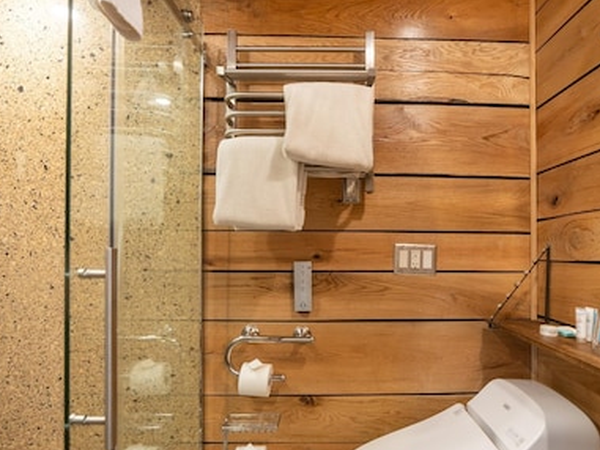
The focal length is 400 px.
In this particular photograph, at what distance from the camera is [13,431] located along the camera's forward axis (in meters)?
1.55

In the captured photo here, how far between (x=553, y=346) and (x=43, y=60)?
6.43 feet

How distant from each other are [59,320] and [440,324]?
1403mm

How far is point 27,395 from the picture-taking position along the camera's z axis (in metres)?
1.56

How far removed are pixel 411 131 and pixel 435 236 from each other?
405 mm

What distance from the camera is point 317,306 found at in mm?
1468

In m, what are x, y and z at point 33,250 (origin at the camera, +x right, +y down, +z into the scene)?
(-0.94, 0.11, 1.59)

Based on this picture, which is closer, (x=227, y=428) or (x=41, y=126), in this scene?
(x=227, y=428)

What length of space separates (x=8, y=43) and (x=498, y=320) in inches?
81.1

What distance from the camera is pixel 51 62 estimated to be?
164 cm

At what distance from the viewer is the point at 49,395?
1.55m

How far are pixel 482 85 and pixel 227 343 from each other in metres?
1.36

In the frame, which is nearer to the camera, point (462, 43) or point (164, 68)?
point (164, 68)

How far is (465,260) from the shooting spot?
143cm

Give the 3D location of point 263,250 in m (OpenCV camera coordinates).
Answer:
(-0.12, 0.10, 1.51)

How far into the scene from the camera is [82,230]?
0.85 meters

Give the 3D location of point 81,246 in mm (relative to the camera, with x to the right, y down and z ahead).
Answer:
(-421, 49, 857)

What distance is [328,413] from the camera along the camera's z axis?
143 centimetres

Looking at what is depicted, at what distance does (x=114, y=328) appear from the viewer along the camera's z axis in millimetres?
917

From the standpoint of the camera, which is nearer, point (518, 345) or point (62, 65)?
point (518, 345)

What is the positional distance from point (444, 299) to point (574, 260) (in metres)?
0.45
